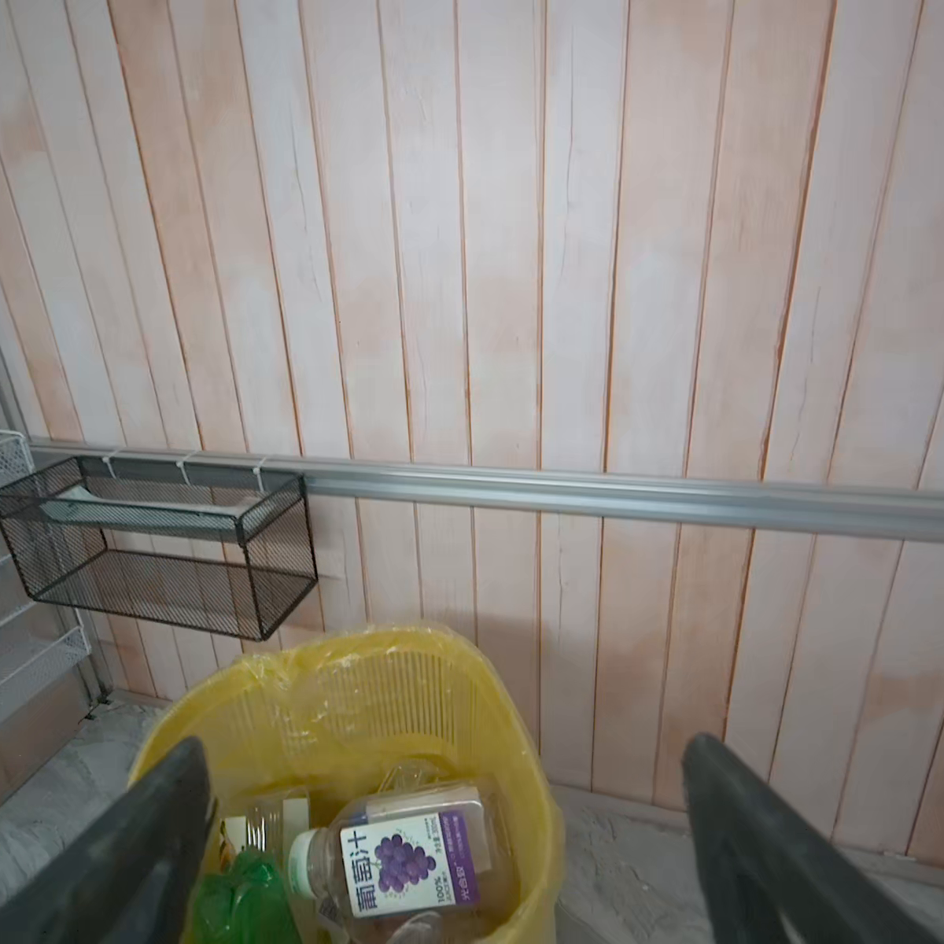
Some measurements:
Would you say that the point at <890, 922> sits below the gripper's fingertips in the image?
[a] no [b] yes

b

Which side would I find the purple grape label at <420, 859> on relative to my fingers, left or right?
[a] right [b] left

b

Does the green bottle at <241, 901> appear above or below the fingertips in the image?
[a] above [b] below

b

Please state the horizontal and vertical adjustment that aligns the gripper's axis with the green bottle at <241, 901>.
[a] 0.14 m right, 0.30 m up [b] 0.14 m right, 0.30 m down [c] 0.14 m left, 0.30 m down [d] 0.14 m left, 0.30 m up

c

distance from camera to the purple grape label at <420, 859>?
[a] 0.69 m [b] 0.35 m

b

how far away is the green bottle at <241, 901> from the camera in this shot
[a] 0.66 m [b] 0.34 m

b

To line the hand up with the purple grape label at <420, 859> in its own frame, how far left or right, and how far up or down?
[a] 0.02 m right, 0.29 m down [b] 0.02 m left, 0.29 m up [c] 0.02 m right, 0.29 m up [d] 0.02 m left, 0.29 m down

d

